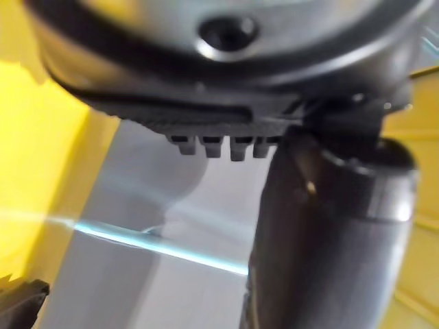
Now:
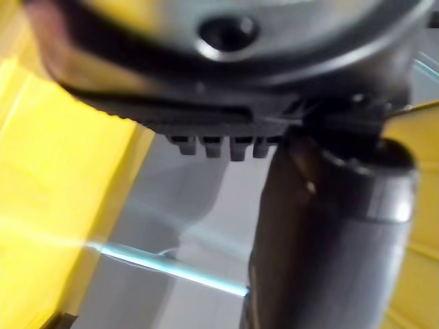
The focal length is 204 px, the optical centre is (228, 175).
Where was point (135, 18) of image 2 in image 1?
moved
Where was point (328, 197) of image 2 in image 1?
on the gripper
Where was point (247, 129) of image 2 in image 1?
on the gripper
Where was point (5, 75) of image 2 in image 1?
out of view
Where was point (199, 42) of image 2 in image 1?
moved
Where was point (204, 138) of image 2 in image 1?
on the gripper
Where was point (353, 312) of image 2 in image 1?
moved
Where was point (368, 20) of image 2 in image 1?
on the gripper
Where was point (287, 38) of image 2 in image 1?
moved
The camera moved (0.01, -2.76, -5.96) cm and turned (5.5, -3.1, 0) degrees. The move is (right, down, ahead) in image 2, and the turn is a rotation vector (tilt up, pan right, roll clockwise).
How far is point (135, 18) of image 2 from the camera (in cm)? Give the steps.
In image 1: it moved, so can't triangulate
Depth ~ 4.2 cm
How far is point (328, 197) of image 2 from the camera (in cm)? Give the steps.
In image 1: it moves with the camera, so can't triangulate
Depth ~ 4.8 cm
